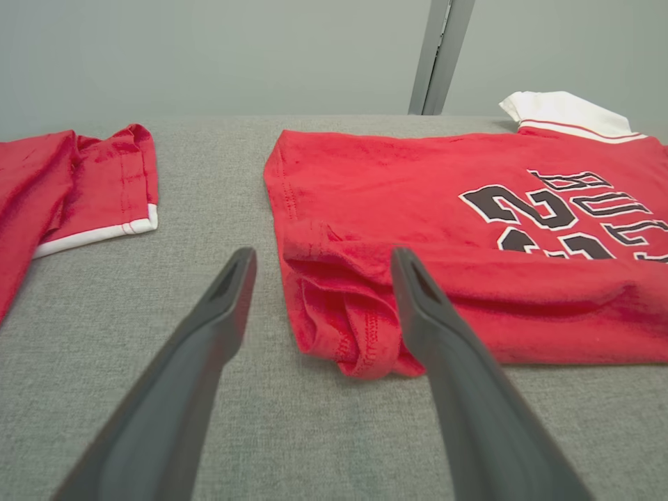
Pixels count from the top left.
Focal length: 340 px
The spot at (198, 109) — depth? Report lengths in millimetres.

Estimated at 642 millimetres.

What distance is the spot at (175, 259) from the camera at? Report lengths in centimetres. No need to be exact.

Roughly 21 centimetres from the viewpoint.

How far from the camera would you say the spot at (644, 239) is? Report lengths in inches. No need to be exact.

I'd estimate 10 inches.

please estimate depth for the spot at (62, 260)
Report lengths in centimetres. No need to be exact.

Around 20 centimetres.

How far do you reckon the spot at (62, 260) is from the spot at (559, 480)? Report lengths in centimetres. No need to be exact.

Close to 26 centimetres.

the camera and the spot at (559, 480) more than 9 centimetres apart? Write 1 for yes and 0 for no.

0

